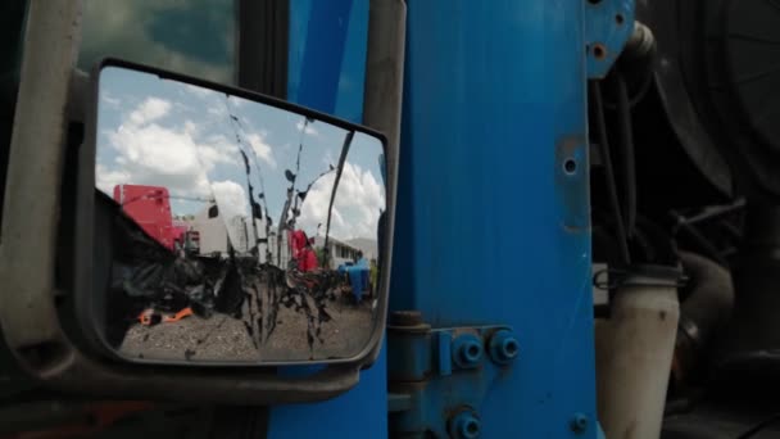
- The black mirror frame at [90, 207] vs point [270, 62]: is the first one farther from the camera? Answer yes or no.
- No
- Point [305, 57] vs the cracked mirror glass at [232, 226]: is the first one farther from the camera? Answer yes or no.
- Yes
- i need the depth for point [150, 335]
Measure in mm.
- Approximately 606 mm
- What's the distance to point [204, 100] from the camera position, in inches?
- Approximately 25.3 in
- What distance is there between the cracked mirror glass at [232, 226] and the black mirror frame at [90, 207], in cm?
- Approximately 9.7 cm
